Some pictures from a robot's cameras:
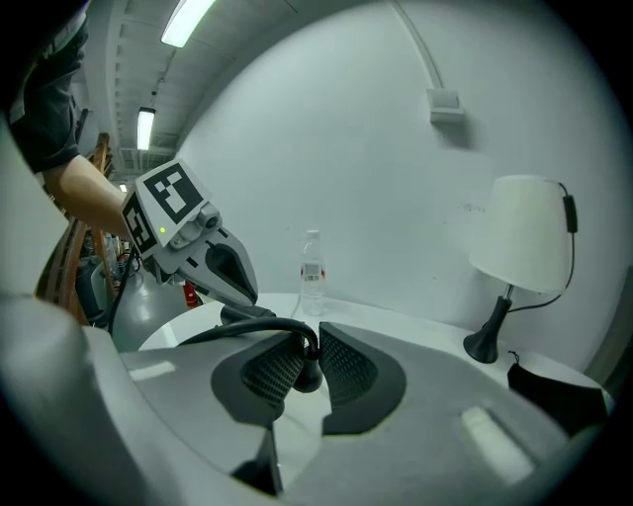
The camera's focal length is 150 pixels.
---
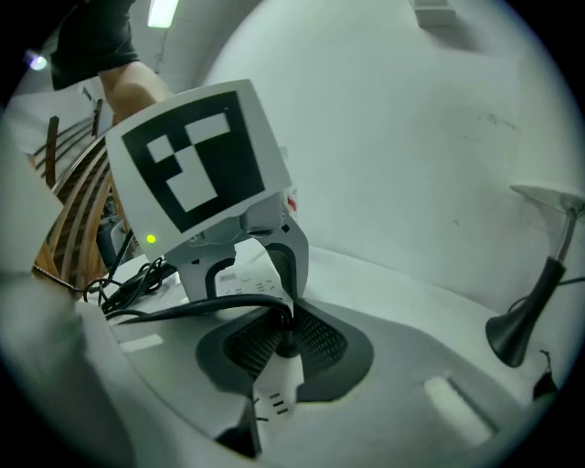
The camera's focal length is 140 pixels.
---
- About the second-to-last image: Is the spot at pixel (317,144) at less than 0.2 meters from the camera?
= no
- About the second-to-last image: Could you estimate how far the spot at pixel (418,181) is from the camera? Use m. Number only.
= 0.310
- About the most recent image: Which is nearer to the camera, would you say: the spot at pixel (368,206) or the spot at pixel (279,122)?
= spot at pixel (368,206)
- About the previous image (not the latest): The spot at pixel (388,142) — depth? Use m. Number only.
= 0.327
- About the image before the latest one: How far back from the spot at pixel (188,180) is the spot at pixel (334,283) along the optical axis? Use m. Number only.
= 0.367
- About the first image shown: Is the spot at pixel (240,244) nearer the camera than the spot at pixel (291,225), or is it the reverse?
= spot at pixel (240,244)
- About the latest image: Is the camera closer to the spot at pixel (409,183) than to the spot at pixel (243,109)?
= no
